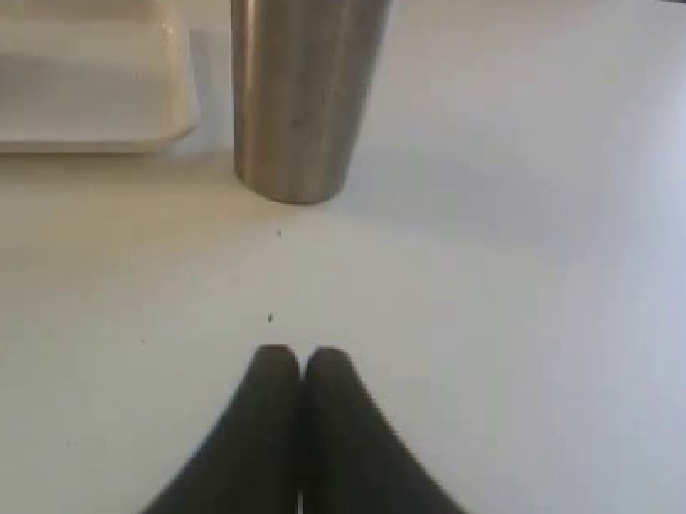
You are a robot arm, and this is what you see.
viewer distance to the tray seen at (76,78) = 47.3 cm
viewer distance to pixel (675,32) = 65.0 cm
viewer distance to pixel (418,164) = 45.9 cm
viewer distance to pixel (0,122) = 43.0 cm
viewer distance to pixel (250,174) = 41.4 cm
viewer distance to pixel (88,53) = 49.8 cm
